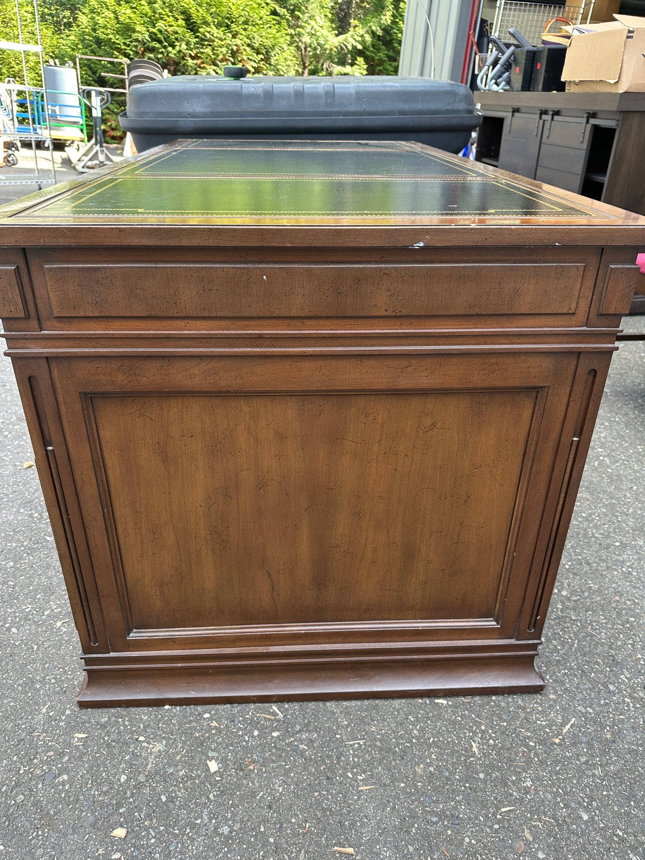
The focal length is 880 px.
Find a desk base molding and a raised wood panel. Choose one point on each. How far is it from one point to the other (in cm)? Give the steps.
Desk base molding: pixel (310, 680), depth: about 144.4 cm
Raised wood panel: pixel (309, 288), depth: about 117.8 cm
Offset in the image plane: about 60.0 cm
Depth offset = 144.4 - 117.8 = 26.6 cm
Distance = sqrt(offset in the image plane^2 + depth offset^2) = sqrt(60.0^2 + 26.6^2) = 65.6 cm
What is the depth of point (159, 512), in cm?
132.0
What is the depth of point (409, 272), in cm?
117.8
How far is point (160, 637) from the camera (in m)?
1.400
